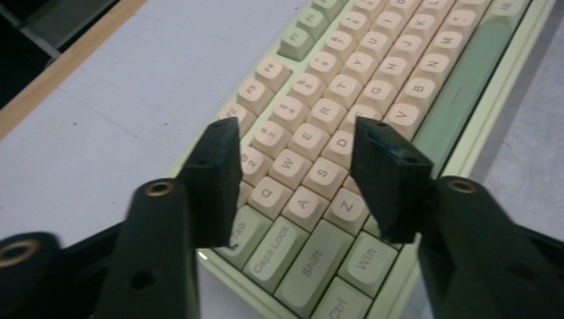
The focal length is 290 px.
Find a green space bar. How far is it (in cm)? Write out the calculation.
Position in the image: (438, 136)
Endpoints: (445, 86), (476, 103)
Span in the image = √((476 − 445)² + (103 − 86)²) = 35 px
Physical span ≈ 1.7 cm
Depth = focal length × physical span ÷ span in the image = 290 × 1.7 ÷ 35 = 14.1 cm
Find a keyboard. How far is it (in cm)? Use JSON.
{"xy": [410, 63], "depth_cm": 16.6}
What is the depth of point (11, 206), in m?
0.239
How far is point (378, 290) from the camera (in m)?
0.122
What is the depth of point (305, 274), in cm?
12.5
